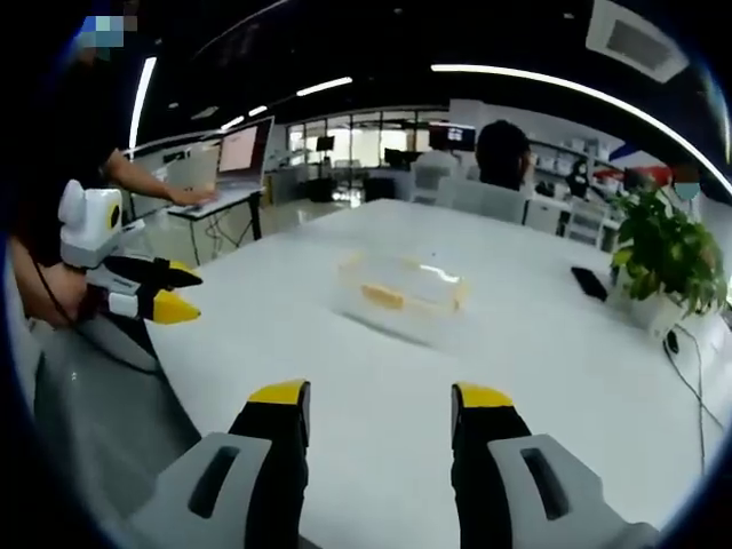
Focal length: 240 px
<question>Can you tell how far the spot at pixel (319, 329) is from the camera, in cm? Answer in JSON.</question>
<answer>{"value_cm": 33.9}</answer>
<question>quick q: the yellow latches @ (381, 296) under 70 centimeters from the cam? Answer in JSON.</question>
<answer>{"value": true}</answer>
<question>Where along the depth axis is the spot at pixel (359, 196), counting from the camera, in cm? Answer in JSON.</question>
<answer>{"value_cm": 484.6}</answer>
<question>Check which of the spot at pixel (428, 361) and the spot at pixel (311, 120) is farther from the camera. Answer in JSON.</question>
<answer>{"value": "spot at pixel (311, 120)"}</answer>
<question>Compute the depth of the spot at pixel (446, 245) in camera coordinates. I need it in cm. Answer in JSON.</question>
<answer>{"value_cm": 65.8}</answer>
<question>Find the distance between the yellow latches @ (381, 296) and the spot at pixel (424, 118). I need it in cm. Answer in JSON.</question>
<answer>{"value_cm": 582.5}</answer>
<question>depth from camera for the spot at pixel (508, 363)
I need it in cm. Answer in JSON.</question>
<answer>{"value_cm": 27.8}</answer>
